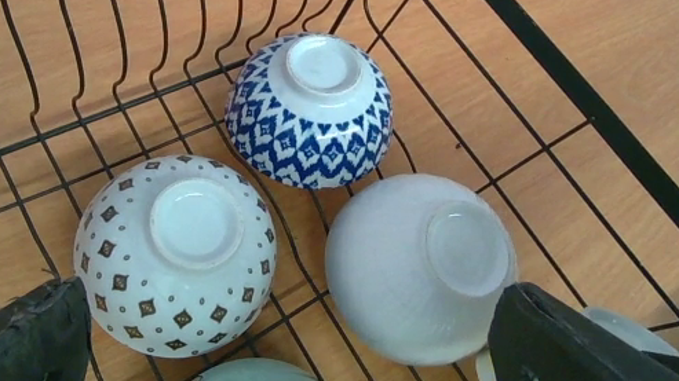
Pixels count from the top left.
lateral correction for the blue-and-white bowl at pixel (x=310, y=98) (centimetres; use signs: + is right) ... 1.0
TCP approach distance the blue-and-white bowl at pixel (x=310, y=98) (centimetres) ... 22.7
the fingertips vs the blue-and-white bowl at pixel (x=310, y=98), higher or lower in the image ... lower
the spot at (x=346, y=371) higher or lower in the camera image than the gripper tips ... lower
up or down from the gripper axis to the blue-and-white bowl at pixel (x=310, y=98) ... down
